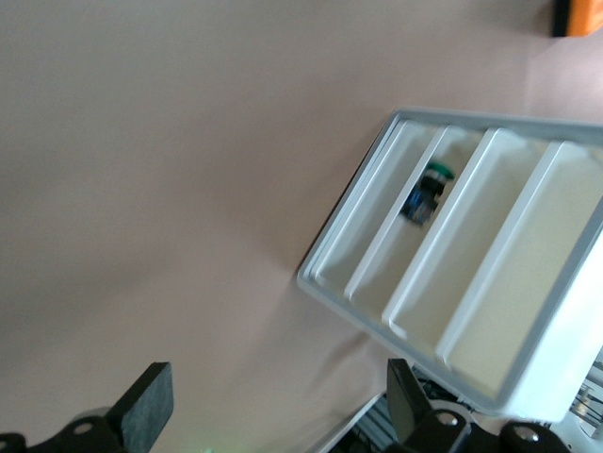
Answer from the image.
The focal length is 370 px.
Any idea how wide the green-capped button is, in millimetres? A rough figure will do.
32 millimetres
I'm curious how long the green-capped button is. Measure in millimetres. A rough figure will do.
78 millimetres
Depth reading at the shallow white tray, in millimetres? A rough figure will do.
454 millimetres
